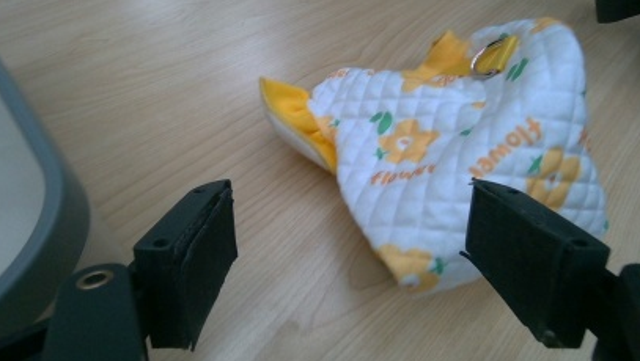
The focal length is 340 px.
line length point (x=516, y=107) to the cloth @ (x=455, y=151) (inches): 1
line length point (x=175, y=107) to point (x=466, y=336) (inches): 9
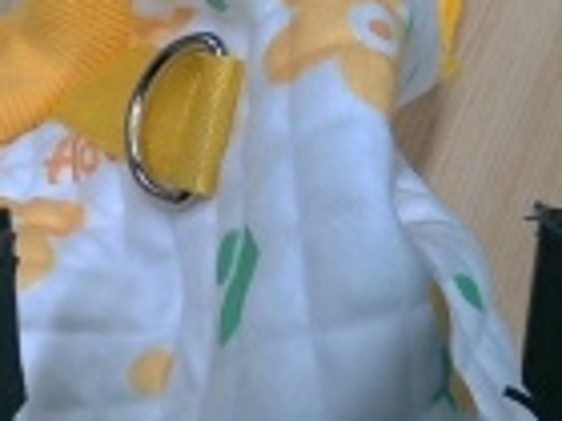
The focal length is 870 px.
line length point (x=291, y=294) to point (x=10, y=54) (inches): 4
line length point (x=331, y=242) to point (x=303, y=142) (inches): 1
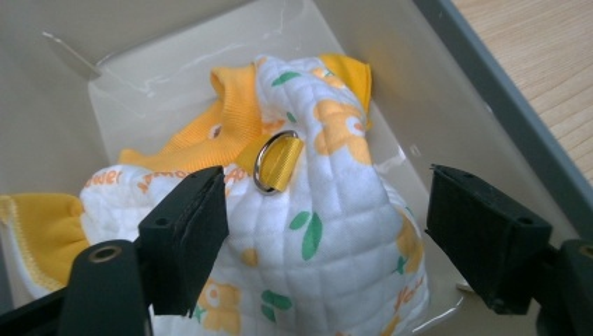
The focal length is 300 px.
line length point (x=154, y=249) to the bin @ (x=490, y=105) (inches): 5
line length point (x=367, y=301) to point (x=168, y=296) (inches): 2
